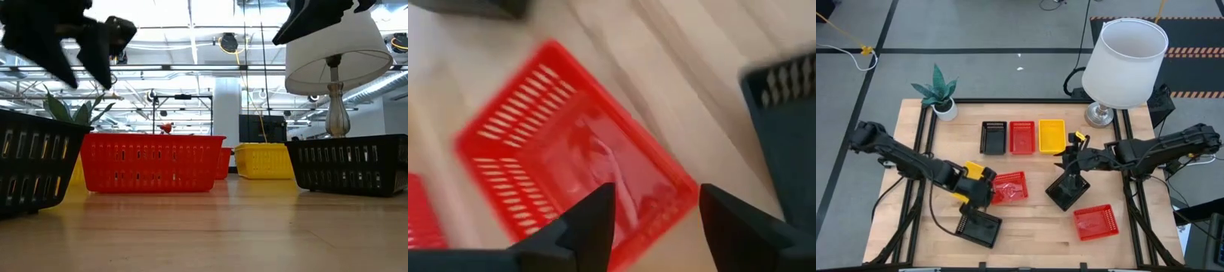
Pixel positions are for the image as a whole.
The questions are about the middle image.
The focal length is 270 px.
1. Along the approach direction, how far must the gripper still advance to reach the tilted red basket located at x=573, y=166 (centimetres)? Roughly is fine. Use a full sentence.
Depth-wise, along the approach, the tilted red basket located at x=573, y=166 lies in front of the fingers by 11 centimetres.
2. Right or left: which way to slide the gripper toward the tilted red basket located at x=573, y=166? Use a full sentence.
Relative to the gripper, the tilted red basket located at x=573, y=166 is on the left.
